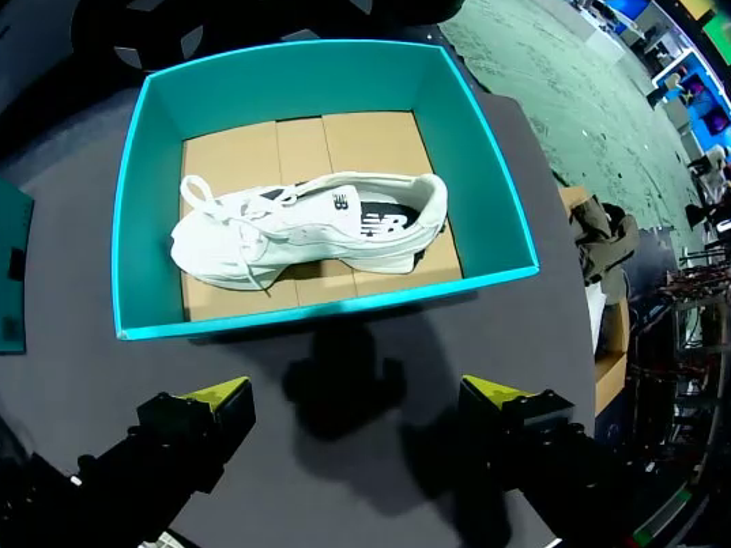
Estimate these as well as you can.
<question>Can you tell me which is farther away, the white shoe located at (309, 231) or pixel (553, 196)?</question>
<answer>Pixel (553, 196)</answer>
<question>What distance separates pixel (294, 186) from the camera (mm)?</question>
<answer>262 mm</answer>
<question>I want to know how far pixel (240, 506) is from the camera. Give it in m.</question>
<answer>0.259 m</answer>
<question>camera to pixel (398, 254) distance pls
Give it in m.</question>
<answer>0.280 m</answer>
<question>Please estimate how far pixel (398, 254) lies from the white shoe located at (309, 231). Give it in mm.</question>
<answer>90 mm</answer>
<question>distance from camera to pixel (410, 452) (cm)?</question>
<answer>31.3 cm</answer>
